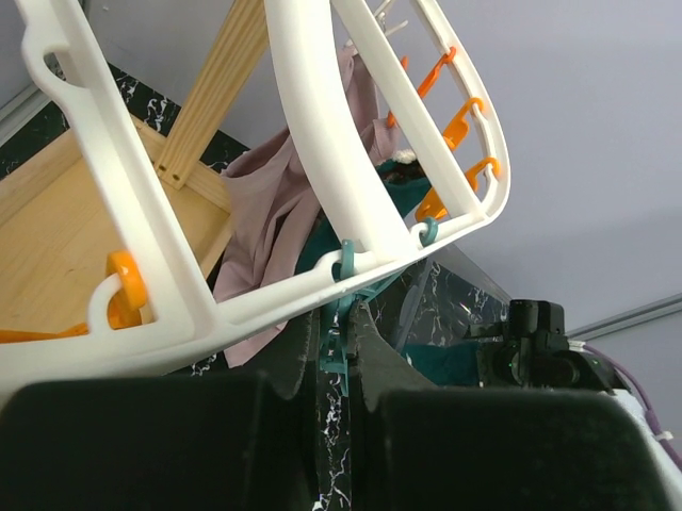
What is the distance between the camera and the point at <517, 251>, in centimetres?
85.0 centimetres
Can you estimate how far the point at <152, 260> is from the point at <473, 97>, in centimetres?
25.4 centimetres
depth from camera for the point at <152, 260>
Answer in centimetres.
9.7 centimetres
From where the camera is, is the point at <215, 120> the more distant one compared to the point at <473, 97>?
yes
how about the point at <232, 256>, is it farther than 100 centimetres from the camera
no
